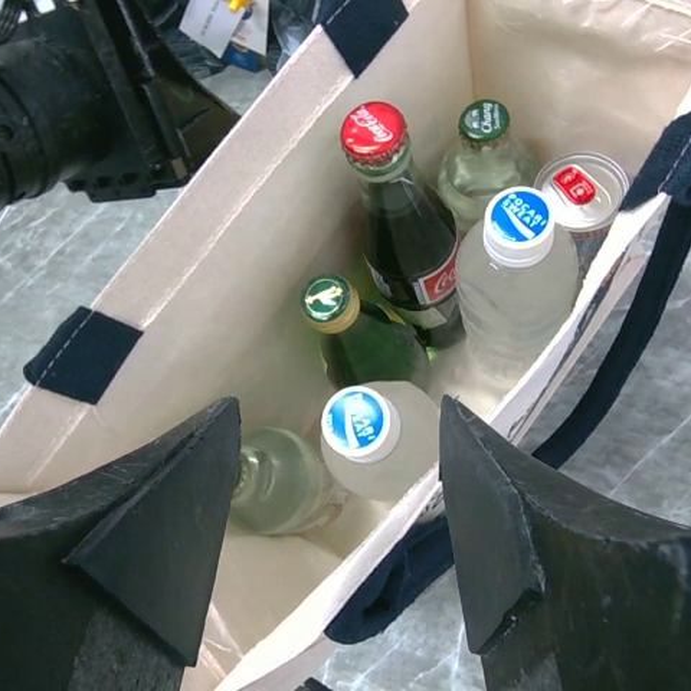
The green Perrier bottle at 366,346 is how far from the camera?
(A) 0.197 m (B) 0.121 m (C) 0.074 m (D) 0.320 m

D

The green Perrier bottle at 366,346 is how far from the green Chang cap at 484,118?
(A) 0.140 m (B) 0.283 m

A

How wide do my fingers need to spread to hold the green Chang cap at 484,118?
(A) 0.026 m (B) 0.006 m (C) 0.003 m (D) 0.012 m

A

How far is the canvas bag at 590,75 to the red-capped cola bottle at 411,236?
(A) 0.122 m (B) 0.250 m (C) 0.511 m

A

